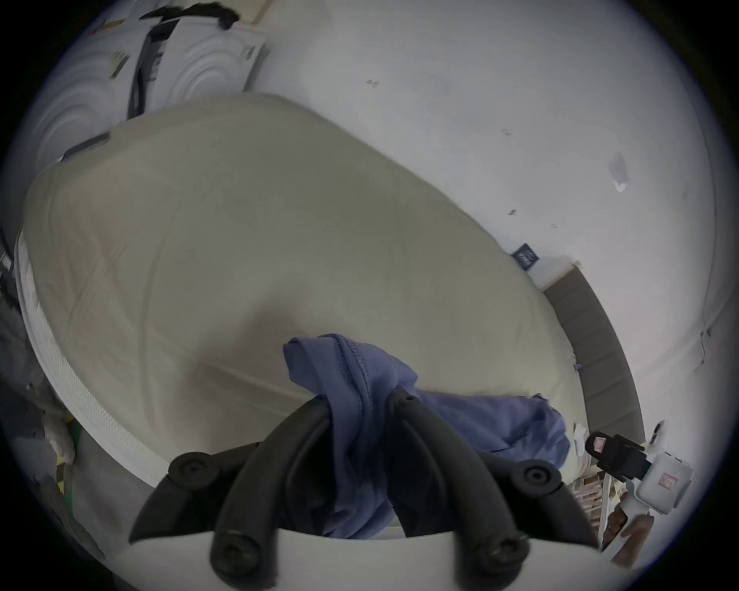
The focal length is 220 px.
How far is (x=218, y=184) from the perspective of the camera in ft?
0.841

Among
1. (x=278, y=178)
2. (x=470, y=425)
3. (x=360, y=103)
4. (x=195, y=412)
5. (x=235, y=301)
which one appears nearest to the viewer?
(x=195, y=412)

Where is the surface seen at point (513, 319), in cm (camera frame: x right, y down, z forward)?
(42.4, 7.0, 55.6)

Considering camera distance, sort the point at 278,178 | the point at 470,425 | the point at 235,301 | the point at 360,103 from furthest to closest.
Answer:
the point at 360,103 → the point at 278,178 → the point at 470,425 → the point at 235,301

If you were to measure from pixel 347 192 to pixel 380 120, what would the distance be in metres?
0.734

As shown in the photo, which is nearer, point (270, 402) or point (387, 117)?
point (270, 402)

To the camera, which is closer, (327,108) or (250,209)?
(250,209)

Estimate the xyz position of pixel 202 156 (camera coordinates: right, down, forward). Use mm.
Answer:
(-306, -256, 265)

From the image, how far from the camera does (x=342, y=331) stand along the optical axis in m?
0.245

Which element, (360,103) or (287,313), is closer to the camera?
(287,313)

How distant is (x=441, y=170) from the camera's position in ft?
3.064

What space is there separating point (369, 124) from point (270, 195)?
2.847 ft

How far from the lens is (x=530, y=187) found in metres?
0.855

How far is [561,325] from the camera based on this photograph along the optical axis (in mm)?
931

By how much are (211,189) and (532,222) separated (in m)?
1.407

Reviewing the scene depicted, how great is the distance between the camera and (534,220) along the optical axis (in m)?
0.969

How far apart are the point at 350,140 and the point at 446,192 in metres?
0.560

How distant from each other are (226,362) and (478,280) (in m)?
0.580

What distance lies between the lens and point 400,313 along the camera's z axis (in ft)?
1.020

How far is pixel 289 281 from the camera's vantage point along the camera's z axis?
242 millimetres

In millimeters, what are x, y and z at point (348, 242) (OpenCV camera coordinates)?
(-34, -84, 335)

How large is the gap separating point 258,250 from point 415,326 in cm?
23.7

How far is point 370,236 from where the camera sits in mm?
378
